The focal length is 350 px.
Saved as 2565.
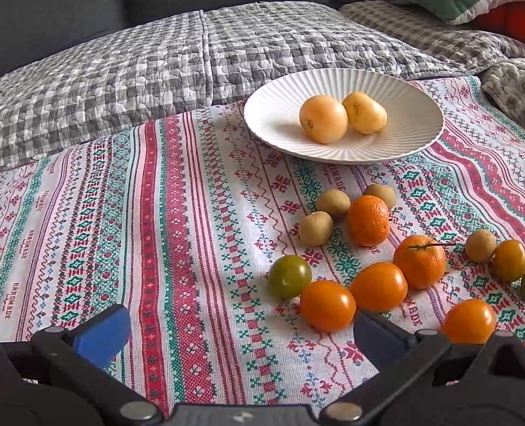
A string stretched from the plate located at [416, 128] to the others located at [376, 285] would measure 20 centimeters.
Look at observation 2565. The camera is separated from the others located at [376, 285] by 20 centimeters.
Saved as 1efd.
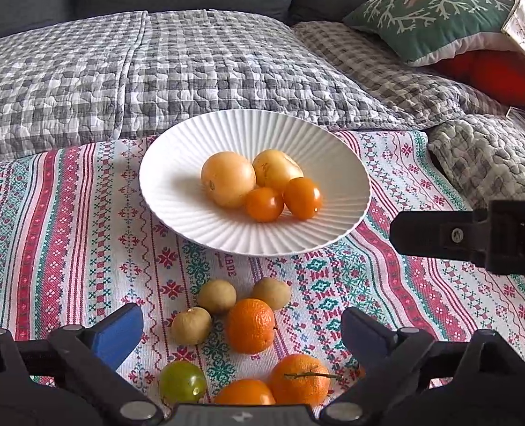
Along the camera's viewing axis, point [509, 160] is 36 centimeters out.
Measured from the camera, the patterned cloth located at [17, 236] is 26 centimeters away.
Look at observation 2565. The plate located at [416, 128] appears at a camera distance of 32 centimeters.
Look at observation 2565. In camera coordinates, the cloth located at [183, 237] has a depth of 27 centimeters.
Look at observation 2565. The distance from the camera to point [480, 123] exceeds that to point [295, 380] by 19 centimeters.
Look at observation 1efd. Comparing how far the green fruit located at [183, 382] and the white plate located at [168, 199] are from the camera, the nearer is the green fruit.
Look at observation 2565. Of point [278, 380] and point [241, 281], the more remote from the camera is point [241, 281].
